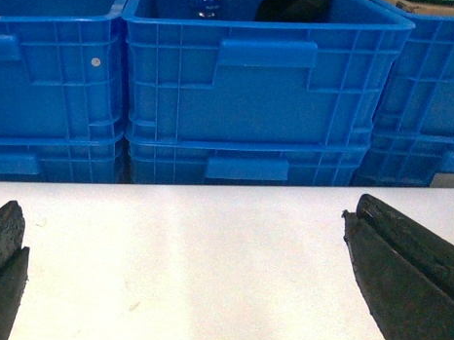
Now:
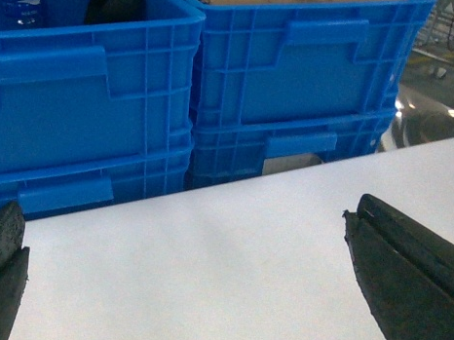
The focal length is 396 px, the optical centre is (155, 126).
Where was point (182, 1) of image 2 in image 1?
[382, 8]
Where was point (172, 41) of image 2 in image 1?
[379, 44]
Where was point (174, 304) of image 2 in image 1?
[352, 279]
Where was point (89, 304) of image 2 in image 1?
[272, 261]
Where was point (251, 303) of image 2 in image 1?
hidden
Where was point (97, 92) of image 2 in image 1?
[298, 82]
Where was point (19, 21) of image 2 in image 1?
[201, 14]
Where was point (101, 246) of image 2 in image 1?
[279, 218]
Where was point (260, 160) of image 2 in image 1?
[431, 172]
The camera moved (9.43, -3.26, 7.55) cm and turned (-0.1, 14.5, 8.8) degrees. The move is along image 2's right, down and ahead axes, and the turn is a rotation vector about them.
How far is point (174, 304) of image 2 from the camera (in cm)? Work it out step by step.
Same point in image 1: (352, 279)
Lens distortion: small
Without the rotation = (352, 279) rotated by (0.1, -14.5, -8.8) degrees = (257, 243)
Shift in x = 257 - 174 = 83 px
Pixels from centre = 257 - 155 = 102 px
Depth = (focal length × move right - pixels from centre × move ahead) / shift = (396 × 9.43 - 102 × 7.55) / 83 = (3734.28 - 770.1) / 83 = 2964.18 / 83 = 35.7 cm
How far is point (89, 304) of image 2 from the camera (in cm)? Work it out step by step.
Same point in image 1: (272, 261)
Lens distortion: small
Without the rotation = (272, 261) rotated by (0.1, -14.5, -8.8) degrees = (187, 243)
Shift in x = 187 - 89 = 98 px
Pixels from centre = 187 - 155 = 32 px
Depth = (focal length × move right - pixels from centre × move ahead) / shift = (396 × 9.43 - 32 × 7.55) / 98 = (3734.28 - 241.6) / 98 = 3492.68 / 98 = 35.6 cm
